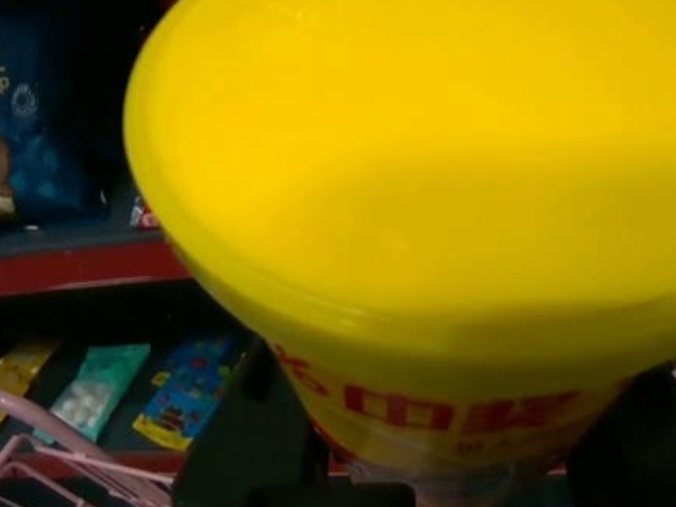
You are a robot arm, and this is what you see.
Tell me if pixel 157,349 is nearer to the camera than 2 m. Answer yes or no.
Yes
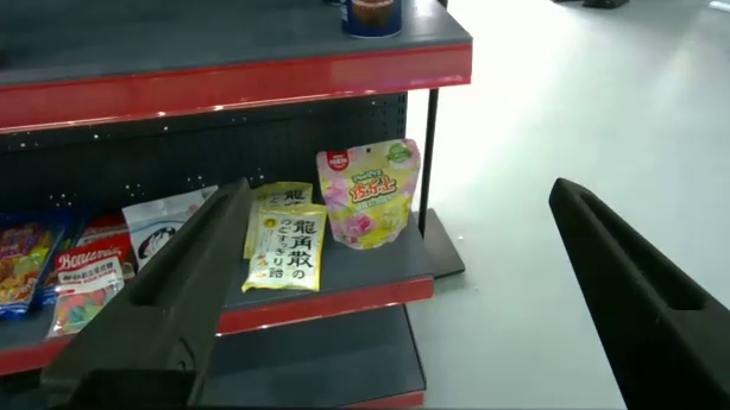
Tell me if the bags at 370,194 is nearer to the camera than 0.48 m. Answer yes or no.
No
